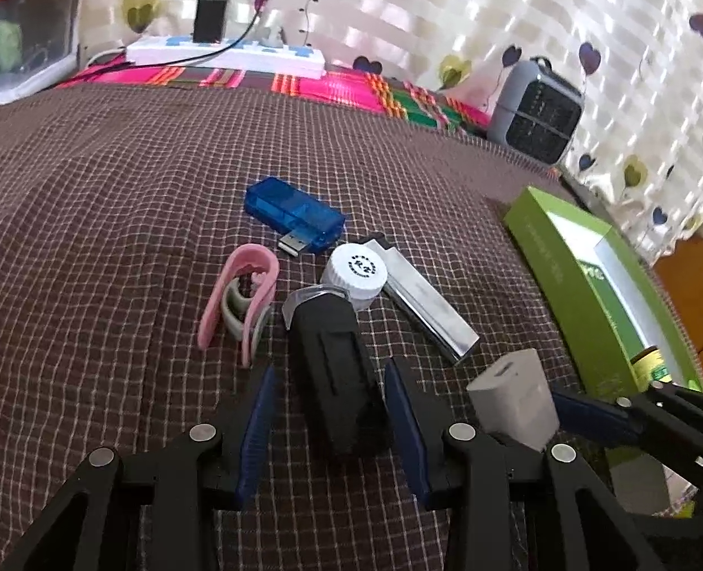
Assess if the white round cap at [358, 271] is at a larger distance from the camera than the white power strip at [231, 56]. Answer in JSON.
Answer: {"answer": false}
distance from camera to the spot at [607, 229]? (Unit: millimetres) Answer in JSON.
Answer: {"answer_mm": 281}
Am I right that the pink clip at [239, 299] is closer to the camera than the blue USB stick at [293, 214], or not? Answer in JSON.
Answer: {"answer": true}
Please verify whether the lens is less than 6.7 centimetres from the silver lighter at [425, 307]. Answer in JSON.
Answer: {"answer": false}
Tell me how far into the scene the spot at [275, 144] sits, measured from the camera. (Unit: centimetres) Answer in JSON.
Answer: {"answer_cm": 23.3}
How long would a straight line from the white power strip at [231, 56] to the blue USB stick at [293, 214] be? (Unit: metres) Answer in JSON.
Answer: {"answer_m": 0.305}
